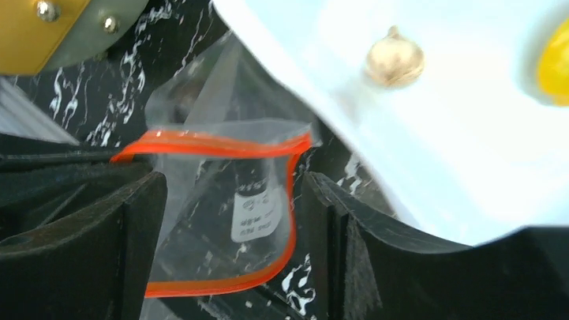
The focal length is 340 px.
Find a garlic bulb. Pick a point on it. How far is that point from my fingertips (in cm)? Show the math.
Where the fingertips would meet: at (233, 179), depth ≈ 14.9 cm
Garlic bulb: at (394, 60), depth ≈ 27.3 cm
Forward = object depth − fingertip depth = 27.3 − 14.9 = 12.4 cm
Right of the fingertips ≈ 12.3 cm
Down from the fingertips ≈ -8.0 cm
Distance = √(forward² + right² + down²) = √(12.4² + 12.3² + (-8.0)²) = 19.2 cm
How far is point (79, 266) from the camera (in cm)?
7.3
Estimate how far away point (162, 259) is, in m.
0.475
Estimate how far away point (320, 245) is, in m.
0.116
